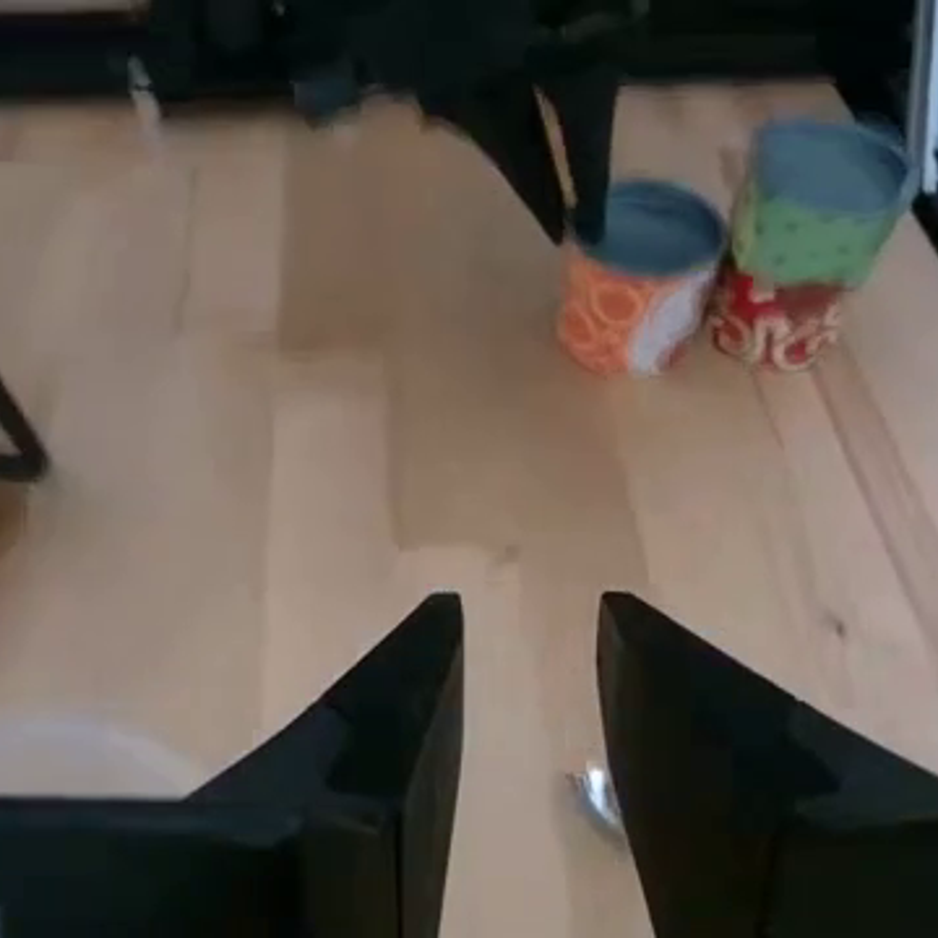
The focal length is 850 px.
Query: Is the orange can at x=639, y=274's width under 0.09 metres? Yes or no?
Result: Yes.
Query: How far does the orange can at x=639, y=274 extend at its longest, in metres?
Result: About 0.081 metres.
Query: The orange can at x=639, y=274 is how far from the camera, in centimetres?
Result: About 32.6 centimetres.
